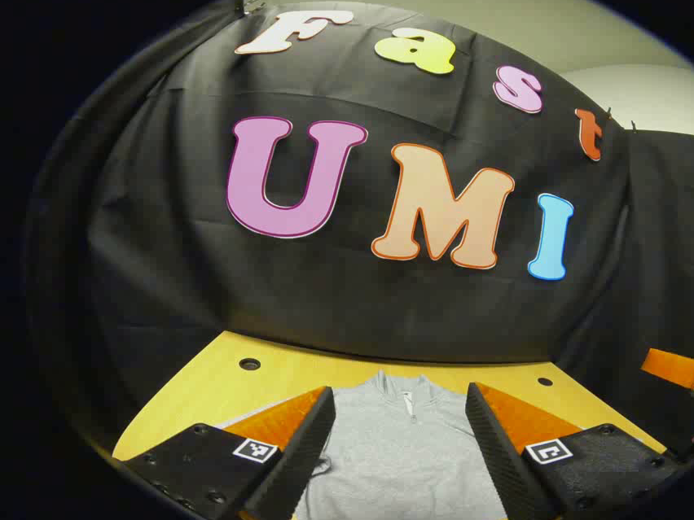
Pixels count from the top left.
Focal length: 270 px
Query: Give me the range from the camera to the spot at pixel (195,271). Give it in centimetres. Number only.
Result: 61.3
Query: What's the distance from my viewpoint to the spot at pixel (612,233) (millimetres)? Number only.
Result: 519
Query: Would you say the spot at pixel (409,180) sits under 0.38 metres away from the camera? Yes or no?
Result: no
